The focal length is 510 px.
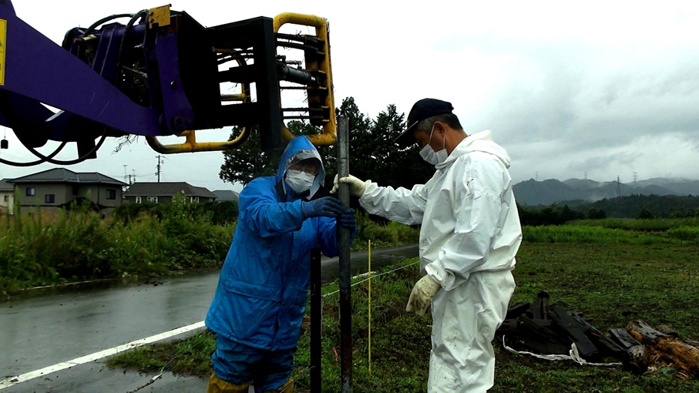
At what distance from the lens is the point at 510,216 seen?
2.86 metres

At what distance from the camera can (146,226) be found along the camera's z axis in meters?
11.7

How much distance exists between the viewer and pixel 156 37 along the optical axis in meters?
2.77

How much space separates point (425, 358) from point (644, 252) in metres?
19.3

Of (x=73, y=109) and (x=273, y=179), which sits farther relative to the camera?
(x=273, y=179)

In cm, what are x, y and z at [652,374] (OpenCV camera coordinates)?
(298, 175, 500)

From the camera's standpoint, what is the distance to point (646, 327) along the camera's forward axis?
20.7 ft

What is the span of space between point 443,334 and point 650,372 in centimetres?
359

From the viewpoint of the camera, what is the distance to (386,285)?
8.68 metres

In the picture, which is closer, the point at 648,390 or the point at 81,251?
the point at 648,390

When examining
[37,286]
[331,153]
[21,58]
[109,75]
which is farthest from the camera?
[331,153]

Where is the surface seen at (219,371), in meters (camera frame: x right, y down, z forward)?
(-0.77, 1.03, 2.99)

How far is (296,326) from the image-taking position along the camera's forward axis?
3.11 metres

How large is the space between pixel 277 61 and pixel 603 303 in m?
7.94

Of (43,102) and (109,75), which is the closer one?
(43,102)

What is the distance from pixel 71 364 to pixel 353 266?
8676 mm

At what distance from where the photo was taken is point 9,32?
219 cm

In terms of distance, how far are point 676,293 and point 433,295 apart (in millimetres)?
9034

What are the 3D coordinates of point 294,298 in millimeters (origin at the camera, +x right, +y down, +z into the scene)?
(-336, 618, 3078)

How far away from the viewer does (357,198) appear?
12.6 ft

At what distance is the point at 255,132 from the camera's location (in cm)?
379

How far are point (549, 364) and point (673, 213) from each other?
49300 millimetres

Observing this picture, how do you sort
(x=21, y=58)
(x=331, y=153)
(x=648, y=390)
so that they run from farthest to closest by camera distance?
(x=331, y=153) > (x=648, y=390) > (x=21, y=58)
